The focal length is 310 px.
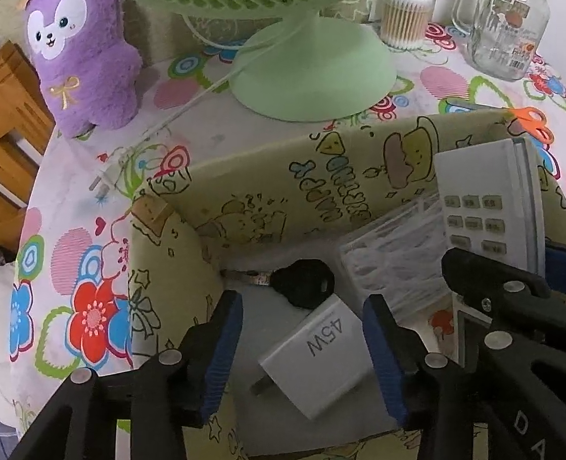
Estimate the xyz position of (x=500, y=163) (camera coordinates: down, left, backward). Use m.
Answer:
(-0.022, -0.073, -0.085)

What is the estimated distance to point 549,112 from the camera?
23.6 cm

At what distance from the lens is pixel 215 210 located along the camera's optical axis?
0.148 meters

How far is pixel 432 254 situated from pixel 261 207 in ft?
0.299

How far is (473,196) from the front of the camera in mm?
95

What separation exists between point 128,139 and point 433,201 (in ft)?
0.951

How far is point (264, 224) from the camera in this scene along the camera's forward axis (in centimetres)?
16.8

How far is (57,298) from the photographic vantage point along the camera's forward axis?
22.1cm

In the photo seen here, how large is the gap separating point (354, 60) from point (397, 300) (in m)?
0.230

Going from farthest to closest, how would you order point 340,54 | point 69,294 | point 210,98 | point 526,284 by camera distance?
point 210,98 → point 340,54 → point 69,294 → point 526,284

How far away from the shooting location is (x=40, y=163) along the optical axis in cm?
43.6

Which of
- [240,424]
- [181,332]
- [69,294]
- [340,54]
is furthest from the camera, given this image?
[340,54]

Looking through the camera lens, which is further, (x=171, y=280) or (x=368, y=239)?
(x=368, y=239)

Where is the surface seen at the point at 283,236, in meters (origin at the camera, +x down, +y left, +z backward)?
(0.004, 0.000, -0.184)

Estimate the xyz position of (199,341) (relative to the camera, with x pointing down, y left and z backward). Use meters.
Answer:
(0.033, 0.025, -0.087)

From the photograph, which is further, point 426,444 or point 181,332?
point 181,332

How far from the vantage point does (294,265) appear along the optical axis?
0.195m

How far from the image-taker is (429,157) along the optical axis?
0.142 metres

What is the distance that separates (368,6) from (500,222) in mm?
354

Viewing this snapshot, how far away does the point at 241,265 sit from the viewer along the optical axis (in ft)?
0.656

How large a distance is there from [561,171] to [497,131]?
0.174 m

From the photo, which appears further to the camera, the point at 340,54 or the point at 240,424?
the point at 340,54

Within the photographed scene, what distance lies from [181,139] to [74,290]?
0.557 ft
